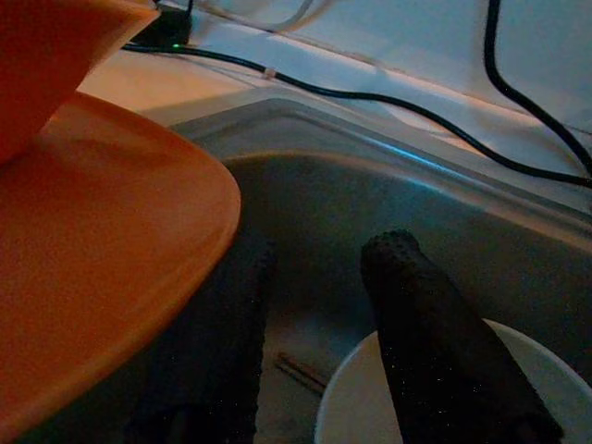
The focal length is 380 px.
Pixel (386, 65) appears at a camera distance of 32.4 cm.
The estimated depth of pixel (448, 183) from the camera is 24.7 cm.
The direct distance between pixel (158, 39) and pixel (448, 183) works out to 30.7 cm.
Along the camera's viewing axis, pixel (354, 208) is 26.2 cm out.
The actual distance between pixel (197, 95) and pixel (244, 90) is close to 4.2 cm.
Of pixel (244, 90) and pixel (97, 127), the one sitting further away is pixel (244, 90).
